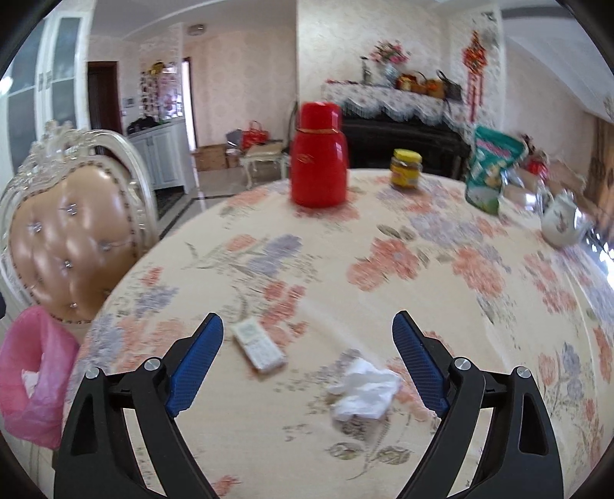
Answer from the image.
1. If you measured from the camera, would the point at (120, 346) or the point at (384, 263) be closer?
The point at (120, 346) is the nearer one.
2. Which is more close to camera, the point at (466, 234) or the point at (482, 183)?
It looks like the point at (466, 234) is nearer.
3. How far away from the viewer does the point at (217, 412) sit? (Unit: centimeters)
Close to 18.1 centimetres.
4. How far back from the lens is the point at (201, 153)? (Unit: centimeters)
Its depth is about 342.7 centimetres.
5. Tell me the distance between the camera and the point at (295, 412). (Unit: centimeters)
Its depth is about 18.8 centimetres.
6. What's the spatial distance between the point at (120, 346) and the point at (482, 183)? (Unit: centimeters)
Best guess: 86.3 centimetres.
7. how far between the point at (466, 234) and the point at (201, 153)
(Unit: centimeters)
Roughly 401.9 centimetres in a straight line.
